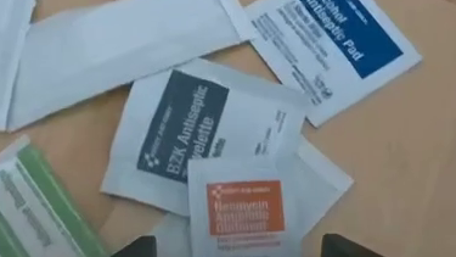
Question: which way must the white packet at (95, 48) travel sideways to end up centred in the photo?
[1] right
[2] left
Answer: [1] right

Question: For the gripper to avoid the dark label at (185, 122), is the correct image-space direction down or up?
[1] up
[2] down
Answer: [2] down

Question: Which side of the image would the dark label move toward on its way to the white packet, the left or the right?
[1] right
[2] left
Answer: [2] left

